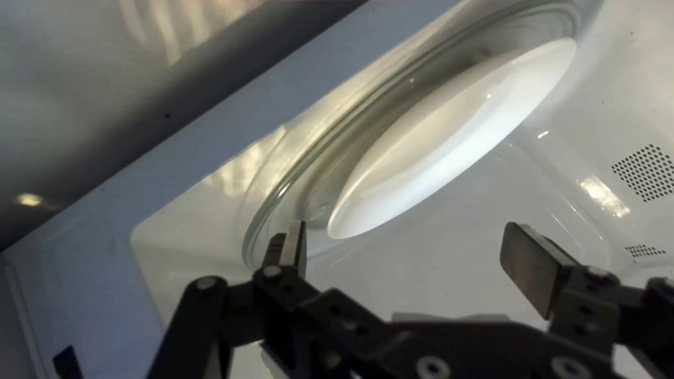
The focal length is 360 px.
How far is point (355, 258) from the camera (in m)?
0.40
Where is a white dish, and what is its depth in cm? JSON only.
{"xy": [464, 117], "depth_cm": 26.1}
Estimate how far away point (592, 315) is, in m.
0.09
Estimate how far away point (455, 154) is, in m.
0.30
